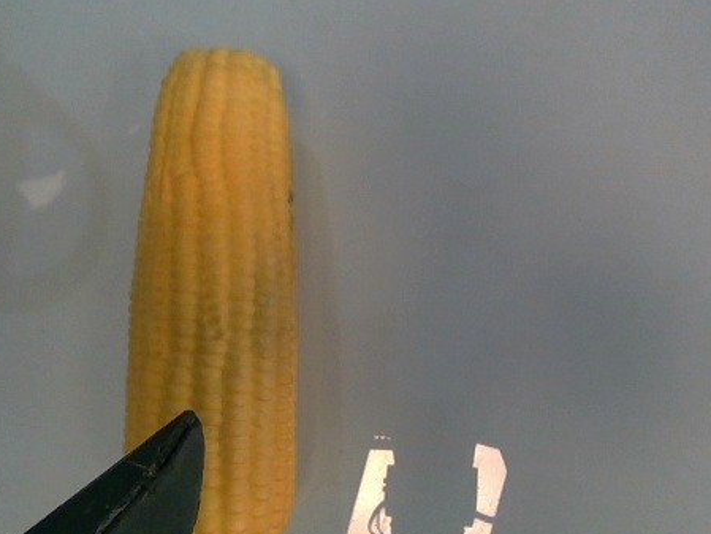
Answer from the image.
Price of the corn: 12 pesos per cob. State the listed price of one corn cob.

12 pesos

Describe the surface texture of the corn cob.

It is bumpy, with small kernels packed in lengthwise rows.

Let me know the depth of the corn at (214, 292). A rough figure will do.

~18 cm.

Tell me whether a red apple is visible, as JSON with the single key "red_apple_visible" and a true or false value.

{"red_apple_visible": false}

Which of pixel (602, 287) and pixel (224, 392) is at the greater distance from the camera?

Pixel (602, 287).

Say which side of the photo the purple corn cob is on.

The corn cob is yellow rather than purple, and it is on the left side.

